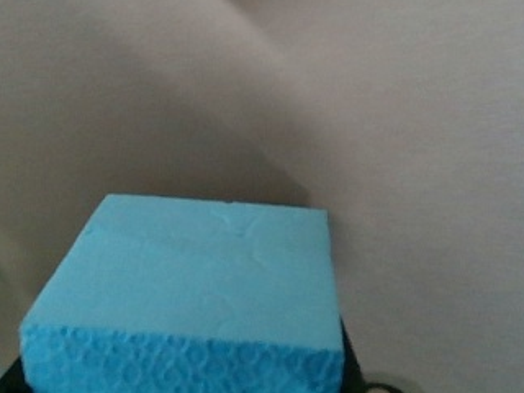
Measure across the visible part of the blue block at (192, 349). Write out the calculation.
Actual span: about 5.8 cm
Edges: (23, 349), (341, 349)
Span in pixels = 341 - 23 = 318 px
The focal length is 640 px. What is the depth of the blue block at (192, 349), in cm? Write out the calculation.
Distance from the camera = focal length * actual span / span in pixels = 640 * 5.8 / 318 = 11.7 cm
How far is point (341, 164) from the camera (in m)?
0.170
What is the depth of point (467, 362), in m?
0.180
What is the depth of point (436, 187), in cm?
16.8
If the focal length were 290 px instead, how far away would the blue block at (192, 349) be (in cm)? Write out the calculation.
Distance from the camera = focal length * actual span / span in pixels = 290 * 5.8 / 318 = 5.3 cm
